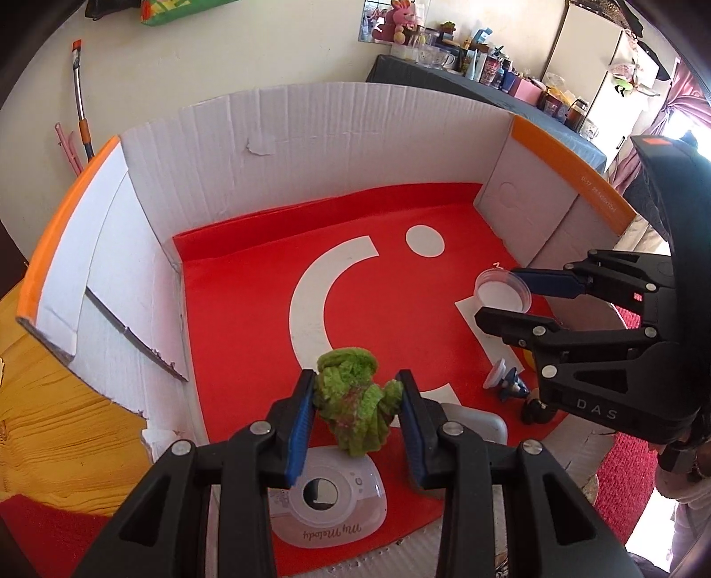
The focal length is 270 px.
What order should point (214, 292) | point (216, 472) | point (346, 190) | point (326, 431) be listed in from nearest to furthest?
point (216, 472)
point (326, 431)
point (214, 292)
point (346, 190)

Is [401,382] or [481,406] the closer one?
[401,382]

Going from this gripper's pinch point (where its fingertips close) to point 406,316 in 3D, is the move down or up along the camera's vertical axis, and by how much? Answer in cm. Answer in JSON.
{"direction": "up", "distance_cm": 3.0}

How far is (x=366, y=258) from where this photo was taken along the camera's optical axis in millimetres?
188

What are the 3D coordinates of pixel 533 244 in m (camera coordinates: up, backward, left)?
(0.054, -0.191, -0.150)

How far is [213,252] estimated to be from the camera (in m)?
0.17

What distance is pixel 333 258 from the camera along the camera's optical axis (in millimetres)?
183

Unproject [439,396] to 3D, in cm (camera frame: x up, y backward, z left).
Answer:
(-4.9, -14.2, -4.7)

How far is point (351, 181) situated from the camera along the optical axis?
0.17 meters

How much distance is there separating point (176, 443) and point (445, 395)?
0.13 metres

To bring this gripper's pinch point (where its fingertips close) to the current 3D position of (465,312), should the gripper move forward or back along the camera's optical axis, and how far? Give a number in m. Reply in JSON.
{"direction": "forward", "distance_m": 0.045}

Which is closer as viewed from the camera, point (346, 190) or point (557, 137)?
point (346, 190)

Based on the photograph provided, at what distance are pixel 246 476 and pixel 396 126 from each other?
0.20 metres

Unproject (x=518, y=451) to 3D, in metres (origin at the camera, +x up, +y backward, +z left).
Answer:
(-0.043, -0.064, -0.049)

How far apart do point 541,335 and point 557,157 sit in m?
0.14

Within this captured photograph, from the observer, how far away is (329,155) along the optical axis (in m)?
0.15

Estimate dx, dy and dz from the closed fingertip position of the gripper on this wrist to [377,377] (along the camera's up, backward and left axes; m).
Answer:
(-0.003, -0.015, -0.012)

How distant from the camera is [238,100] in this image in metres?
0.10

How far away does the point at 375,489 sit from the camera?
0.09 m

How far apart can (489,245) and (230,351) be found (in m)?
0.21

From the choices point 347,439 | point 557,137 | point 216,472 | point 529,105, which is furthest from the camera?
point 529,105

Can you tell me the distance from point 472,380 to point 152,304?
183 millimetres

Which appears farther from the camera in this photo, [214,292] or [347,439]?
[214,292]

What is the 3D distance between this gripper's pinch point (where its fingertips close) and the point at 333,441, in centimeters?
3.3

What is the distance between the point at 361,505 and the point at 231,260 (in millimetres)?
164

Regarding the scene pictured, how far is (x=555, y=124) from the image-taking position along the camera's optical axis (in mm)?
699

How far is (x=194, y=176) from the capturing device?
121 millimetres
